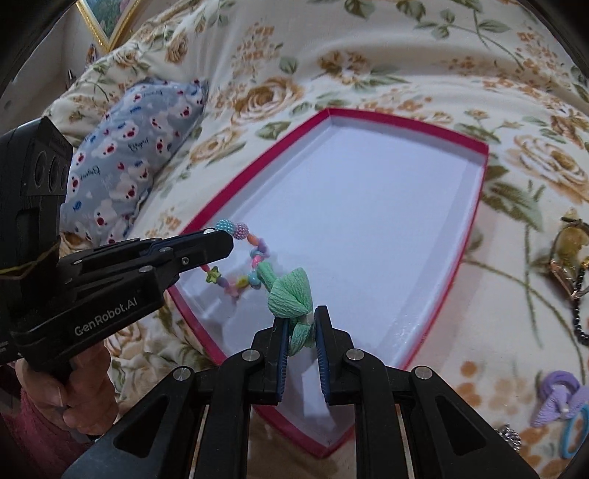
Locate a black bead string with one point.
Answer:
[577, 320]

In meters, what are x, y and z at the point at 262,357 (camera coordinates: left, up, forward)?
(0.014, -0.039, 0.077)

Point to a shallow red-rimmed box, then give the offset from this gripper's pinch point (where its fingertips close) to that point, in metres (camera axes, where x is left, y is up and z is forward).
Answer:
[392, 227], offset (-0.073, 0.056, 0.038)

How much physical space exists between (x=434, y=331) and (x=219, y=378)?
0.398ft

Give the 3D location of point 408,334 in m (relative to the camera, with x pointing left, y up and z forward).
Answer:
(-0.067, -0.051, 0.121)

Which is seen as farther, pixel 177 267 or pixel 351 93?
pixel 351 93

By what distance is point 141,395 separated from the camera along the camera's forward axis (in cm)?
13.9

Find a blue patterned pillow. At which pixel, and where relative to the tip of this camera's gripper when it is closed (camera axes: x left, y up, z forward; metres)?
(136, 155), offset (0.398, 0.274, 0.282)

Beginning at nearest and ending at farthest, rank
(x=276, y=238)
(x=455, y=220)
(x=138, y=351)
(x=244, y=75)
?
(x=455, y=220)
(x=276, y=238)
(x=138, y=351)
(x=244, y=75)

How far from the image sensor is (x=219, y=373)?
68mm

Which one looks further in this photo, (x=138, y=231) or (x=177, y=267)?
(x=138, y=231)

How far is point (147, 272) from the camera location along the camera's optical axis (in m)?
0.081

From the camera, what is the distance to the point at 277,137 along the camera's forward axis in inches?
13.64

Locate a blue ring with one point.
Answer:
(574, 431)

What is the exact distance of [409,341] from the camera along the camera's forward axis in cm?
11.8

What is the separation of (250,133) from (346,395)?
45.0cm

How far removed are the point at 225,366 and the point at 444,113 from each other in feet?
1.181

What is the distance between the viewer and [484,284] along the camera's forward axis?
0.115 m

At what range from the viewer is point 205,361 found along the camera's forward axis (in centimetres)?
16.8

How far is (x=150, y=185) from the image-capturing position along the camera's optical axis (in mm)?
482

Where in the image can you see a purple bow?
[560, 398]

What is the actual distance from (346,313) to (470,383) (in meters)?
0.096

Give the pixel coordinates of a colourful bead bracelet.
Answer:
[239, 280]
